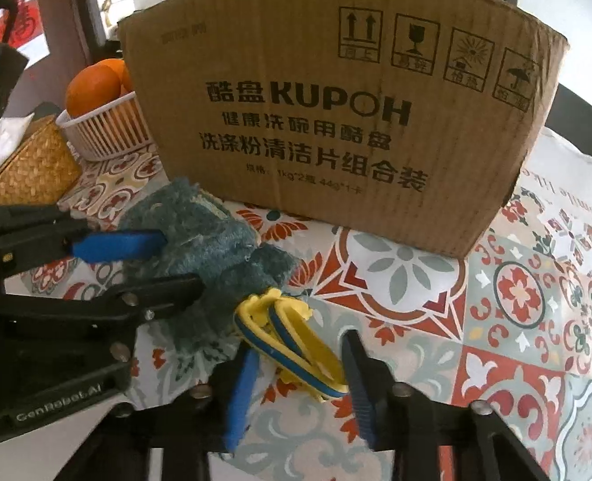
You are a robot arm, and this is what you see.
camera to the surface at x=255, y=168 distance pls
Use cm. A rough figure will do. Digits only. 16
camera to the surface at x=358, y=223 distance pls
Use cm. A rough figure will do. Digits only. 17
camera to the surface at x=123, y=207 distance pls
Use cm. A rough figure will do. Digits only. 21
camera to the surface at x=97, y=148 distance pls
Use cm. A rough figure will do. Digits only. 26
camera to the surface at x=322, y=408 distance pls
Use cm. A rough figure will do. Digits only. 11
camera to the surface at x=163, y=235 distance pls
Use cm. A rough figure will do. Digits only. 15
